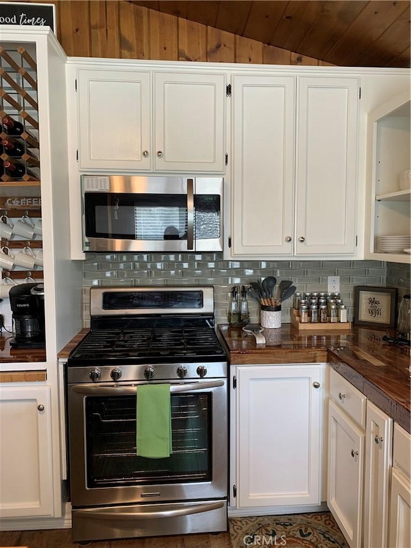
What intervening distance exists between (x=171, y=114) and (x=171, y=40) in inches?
22.3

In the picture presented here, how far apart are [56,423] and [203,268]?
1.19m

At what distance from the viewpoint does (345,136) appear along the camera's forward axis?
2.13 metres

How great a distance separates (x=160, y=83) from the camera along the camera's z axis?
2.03 meters

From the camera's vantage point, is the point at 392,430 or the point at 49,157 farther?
the point at 49,157

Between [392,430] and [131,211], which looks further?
[131,211]

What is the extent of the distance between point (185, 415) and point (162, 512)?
1.56 ft

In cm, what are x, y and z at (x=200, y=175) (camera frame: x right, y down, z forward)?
(-3, -55, 211)

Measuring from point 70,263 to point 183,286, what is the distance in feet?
2.24

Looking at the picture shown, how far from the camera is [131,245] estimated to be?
2.02 m

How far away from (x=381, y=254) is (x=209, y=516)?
1.62 meters

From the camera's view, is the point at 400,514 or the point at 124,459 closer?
the point at 400,514

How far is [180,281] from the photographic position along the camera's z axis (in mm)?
2416

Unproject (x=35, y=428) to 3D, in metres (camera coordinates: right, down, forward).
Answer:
(-0.82, 0.75, 1.82)

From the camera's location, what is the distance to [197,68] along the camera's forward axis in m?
2.04

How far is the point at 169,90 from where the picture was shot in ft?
6.70

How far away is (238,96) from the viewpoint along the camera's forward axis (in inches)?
81.4

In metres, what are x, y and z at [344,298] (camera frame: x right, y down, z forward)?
(0.92, 0.16, 2.49)

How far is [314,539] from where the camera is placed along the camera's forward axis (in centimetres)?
184

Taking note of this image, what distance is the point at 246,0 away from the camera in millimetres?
1941

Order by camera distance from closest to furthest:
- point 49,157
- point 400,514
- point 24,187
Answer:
point 400,514 < point 49,157 < point 24,187

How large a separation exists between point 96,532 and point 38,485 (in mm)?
359

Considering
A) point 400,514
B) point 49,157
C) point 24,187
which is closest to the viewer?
point 400,514
